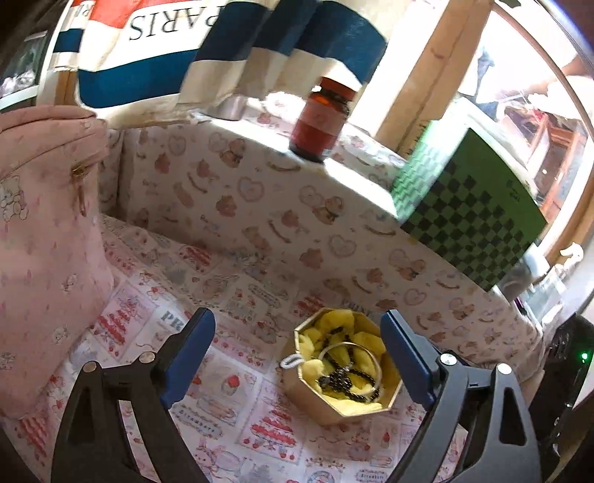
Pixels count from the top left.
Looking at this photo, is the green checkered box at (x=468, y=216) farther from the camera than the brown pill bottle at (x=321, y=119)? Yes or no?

no

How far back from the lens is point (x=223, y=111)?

~10.3 inches

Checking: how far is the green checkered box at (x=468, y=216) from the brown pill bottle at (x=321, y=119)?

~7.6 inches

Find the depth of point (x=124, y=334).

~6.2 inches

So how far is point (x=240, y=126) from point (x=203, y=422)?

~13.1 inches

